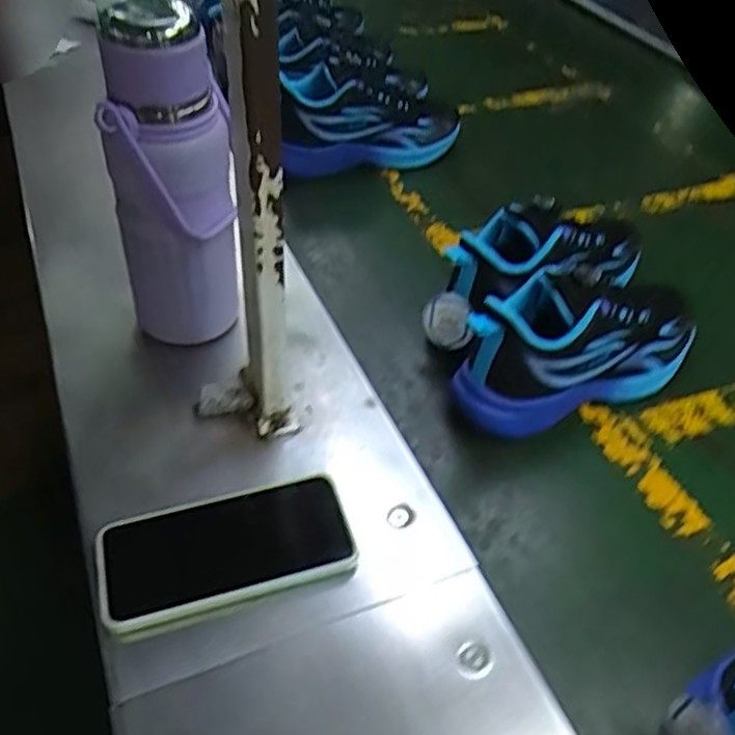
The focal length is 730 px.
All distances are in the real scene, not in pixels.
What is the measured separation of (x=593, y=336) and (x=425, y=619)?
0.253 m

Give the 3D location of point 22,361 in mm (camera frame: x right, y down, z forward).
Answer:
(-547, -9, 1150)

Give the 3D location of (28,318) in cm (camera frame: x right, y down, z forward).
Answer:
(-51.1, -7.4, 109.5)

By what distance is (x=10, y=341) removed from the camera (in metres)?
1.113

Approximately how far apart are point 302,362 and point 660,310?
314 millimetres

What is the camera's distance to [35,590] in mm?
1445

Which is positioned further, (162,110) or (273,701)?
(162,110)

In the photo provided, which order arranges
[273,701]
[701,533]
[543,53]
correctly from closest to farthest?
[273,701] → [701,533] → [543,53]

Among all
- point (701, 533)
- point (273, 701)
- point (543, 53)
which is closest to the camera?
point (273, 701)

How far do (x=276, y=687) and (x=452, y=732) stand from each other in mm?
105

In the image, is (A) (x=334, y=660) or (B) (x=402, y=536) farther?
(B) (x=402, y=536)

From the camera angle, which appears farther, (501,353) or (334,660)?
(501,353)

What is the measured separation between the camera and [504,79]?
1145 mm

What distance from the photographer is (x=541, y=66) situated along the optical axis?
1219 mm

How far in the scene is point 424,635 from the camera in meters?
0.456

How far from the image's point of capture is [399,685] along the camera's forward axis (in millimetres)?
432

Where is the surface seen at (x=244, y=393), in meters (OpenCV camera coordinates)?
(-0.098, 0.021, 0.578)

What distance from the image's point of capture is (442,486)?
56.7 centimetres

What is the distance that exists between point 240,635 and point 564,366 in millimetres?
309

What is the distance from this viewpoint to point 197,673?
433mm

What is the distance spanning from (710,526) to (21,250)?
915 mm

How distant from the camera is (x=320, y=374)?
24.41 inches

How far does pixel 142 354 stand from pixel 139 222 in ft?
0.444
